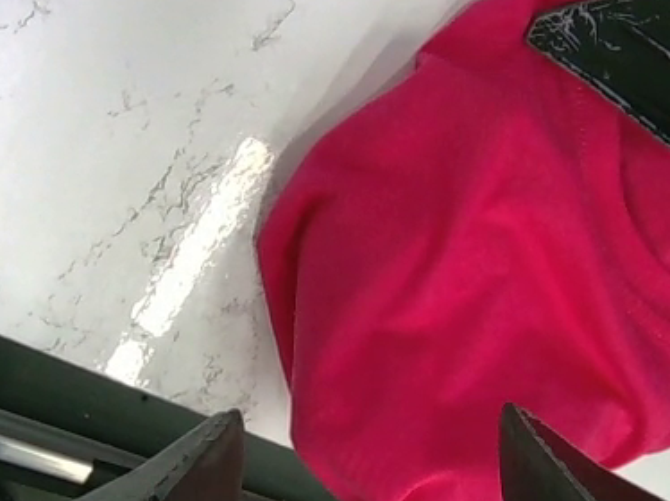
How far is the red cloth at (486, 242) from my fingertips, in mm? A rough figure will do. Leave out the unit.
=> 146
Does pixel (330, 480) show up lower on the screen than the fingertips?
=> yes
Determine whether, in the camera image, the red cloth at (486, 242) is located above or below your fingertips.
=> above
